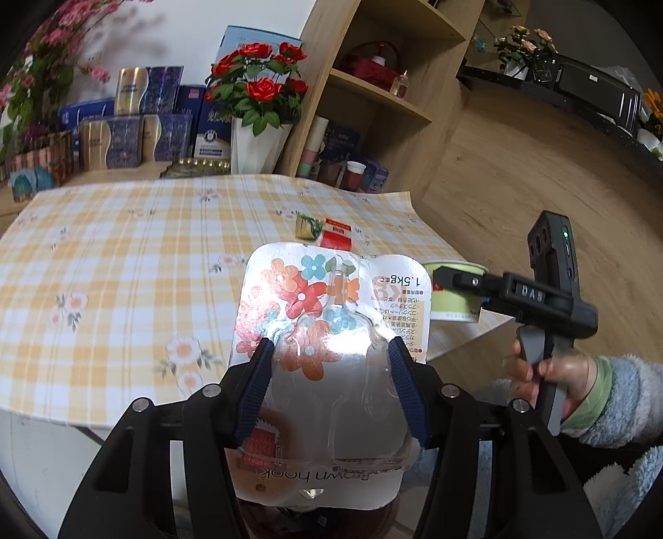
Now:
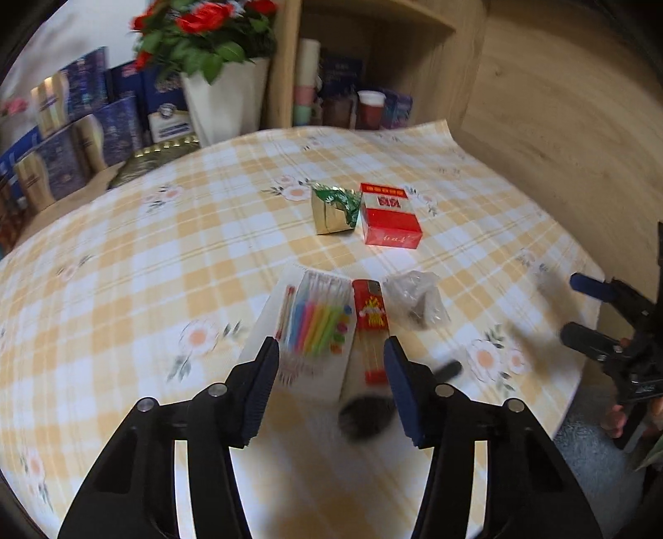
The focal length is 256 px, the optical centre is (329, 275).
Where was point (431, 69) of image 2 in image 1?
[407, 150]
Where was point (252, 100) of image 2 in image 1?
[275, 151]
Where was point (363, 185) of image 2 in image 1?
[327, 219]
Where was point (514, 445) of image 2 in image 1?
on the gripper
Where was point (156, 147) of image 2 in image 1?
[195, 161]
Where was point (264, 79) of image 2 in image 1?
[285, 139]
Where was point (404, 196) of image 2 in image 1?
[349, 229]
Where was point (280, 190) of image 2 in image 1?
[280, 212]
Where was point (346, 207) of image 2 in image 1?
[313, 227]
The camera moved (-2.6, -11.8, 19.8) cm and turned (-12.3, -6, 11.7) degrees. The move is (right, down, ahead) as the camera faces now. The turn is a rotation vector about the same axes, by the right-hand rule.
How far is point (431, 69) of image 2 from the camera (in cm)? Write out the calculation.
Same point in image 1: (407, 150)
Lens distortion: too large to triangulate
Estimated depth: about 47.7 cm
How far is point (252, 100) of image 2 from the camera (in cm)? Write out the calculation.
Same point in image 1: (275, 151)
Lens distortion: too large to triangulate
Estimated depth: about 37.7 cm
